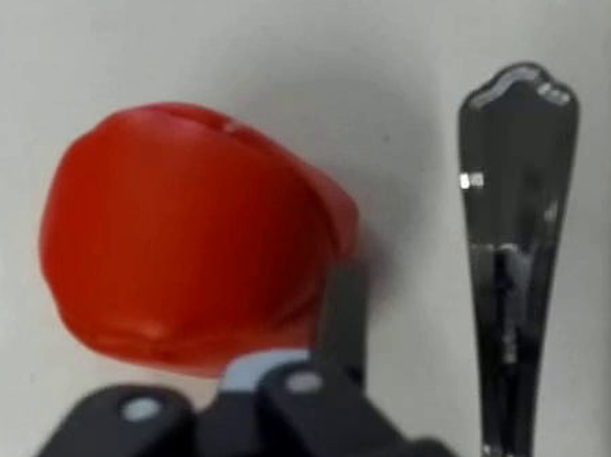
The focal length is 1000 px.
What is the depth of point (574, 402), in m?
0.202
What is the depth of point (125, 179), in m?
0.179
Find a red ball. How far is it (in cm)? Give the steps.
Position in the image: (186, 236)
Edges: (133, 363), (242, 124)
Span in pixels = sqrt((242 - 133)^2 + (363 - 124)^2) = 263 px
Physical span ≈ 4.7 cm
Distance from the camera = focal length * physical span / span in pixels = 1000 * 4.7 / 263 = 17.9 cm
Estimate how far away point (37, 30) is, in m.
0.237
